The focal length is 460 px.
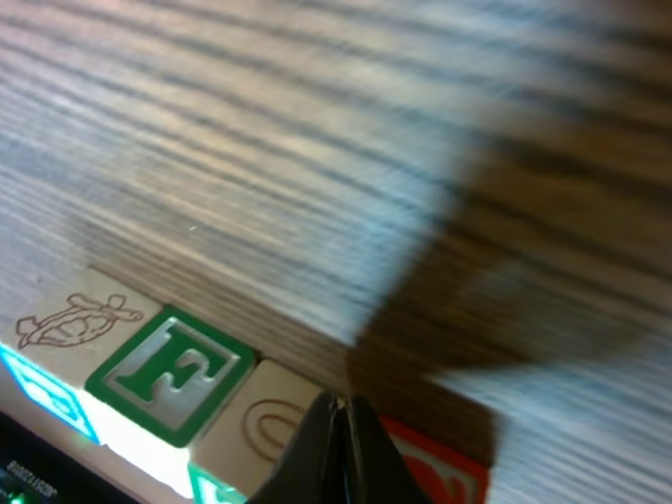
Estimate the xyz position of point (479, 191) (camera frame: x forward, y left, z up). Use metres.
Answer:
(0.062, -0.020, 0.008)

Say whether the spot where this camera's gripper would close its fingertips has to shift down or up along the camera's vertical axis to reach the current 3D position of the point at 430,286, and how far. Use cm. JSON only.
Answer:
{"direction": "up", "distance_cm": 2.9}

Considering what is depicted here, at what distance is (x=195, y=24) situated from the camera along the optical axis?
0.067 meters

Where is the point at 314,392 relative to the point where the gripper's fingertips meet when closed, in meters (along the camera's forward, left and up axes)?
(0.015, 0.006, 0.000)

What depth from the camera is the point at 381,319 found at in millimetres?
86

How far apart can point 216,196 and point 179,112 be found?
0.055ft

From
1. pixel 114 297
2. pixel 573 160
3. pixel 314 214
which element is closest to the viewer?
pixel 573 160

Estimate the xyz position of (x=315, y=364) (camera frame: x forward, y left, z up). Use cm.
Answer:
(10.6, 0.5, -2.6)

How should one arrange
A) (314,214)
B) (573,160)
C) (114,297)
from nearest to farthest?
1. (573,160)
2. (314,214)
3. (114,297)

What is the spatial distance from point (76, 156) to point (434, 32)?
0.279 ft

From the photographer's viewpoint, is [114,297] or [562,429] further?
[114,297]

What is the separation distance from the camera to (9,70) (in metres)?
0.094

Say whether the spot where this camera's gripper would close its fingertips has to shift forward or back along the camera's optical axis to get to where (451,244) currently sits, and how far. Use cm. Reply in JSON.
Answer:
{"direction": "back", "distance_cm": 2.6}

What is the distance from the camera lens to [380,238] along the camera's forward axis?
75 mm

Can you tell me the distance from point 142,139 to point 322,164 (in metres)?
0.040

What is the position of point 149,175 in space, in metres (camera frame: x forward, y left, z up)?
(0.094, 0.039, 0.016)

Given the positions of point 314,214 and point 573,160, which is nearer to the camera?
point 573,160

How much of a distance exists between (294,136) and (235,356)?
0.207 ft

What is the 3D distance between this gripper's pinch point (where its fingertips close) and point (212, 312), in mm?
41

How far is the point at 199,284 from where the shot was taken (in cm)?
10.9

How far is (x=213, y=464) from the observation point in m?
0.095

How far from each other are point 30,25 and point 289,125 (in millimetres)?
56

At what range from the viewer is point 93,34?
0.077m

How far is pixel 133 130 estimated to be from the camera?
3.44 inches

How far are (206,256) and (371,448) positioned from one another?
5.5 centimetres

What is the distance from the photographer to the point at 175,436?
9.7 cm

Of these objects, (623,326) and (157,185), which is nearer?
(623,326)
